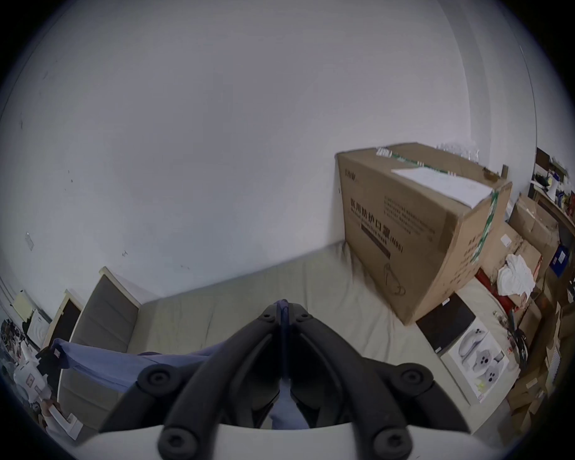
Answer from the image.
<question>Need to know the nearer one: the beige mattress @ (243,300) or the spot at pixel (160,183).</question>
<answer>the spot at pixel (160,183)</answer>
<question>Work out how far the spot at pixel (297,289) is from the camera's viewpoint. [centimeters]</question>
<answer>about 81.2 cm</answer>
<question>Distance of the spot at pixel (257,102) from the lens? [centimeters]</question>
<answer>about 57.0 cm</answer>
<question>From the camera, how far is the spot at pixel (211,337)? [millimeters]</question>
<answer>about 674 mm</answer>
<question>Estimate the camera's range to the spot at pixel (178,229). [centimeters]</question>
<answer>about 76.6 cm</answer>
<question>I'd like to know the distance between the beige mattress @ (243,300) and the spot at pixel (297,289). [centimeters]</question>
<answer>about 27.6 cm</answer>
